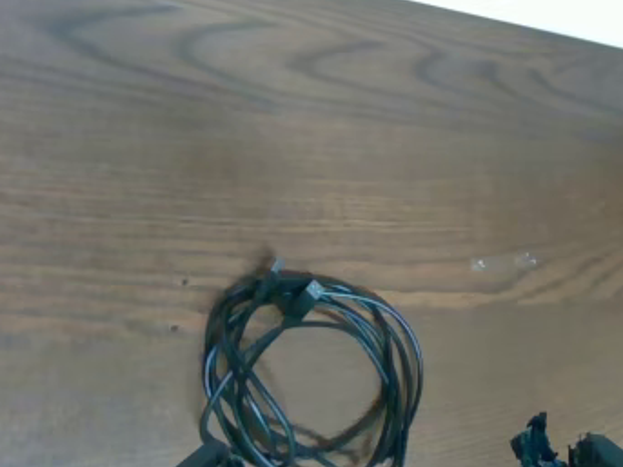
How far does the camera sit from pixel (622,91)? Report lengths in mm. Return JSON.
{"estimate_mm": 740}
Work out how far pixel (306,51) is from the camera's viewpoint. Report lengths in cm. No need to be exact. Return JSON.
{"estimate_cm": 57}
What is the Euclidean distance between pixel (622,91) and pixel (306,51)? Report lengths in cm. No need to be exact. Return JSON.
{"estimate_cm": 45}
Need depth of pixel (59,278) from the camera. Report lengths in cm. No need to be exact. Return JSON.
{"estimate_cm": 43}
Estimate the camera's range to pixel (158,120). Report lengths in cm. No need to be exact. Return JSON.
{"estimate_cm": 50}
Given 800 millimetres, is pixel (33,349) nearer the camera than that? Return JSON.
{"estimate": true}
